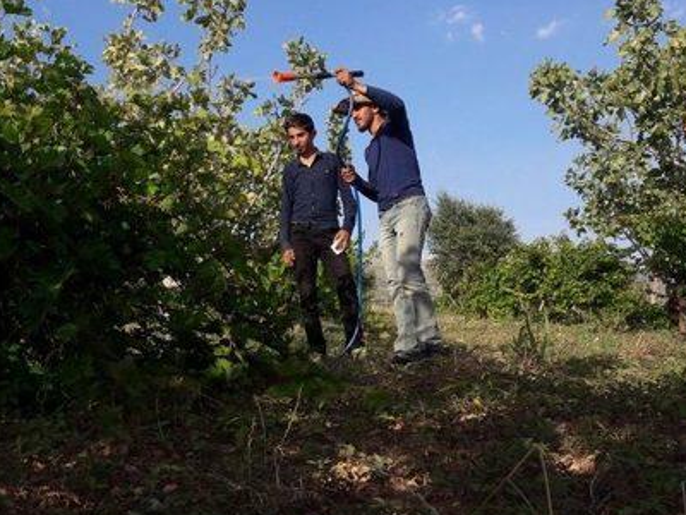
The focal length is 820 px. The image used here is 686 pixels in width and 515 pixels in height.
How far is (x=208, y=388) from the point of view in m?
4.10

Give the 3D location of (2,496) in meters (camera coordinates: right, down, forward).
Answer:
(-1.13, 0.80, 2.76)

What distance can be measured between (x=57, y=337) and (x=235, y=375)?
854mm

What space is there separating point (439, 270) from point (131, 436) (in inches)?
1277

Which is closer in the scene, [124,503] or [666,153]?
[124,503]

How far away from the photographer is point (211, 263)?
422cm

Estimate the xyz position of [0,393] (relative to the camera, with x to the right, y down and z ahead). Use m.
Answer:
(-1.53, 0.61, 3.69)

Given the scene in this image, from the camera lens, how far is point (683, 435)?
10.6 ft

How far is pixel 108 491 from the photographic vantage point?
302 centimetres

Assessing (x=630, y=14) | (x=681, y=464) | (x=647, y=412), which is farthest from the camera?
(x=630, y=14)

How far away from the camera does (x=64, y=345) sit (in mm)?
3831

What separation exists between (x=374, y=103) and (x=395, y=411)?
8.67 feet

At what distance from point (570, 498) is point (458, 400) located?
1.30 m

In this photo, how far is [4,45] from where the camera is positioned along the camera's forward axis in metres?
3.92

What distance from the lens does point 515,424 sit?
11.4 ft

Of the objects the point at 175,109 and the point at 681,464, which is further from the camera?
the point at 175,109

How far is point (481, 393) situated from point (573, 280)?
1141cm

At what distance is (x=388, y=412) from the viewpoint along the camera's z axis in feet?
12.6

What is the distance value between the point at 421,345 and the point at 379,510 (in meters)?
2.95

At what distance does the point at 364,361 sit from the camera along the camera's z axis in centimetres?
562

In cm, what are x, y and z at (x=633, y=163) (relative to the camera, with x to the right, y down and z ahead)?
(464, -149, 1304)

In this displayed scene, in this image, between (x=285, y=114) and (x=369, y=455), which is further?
(x=285, y=114)

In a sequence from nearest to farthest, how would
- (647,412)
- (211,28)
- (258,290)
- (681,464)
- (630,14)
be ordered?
(681,464) < (647,412) < (258,290) < (630,14) < (211,28)
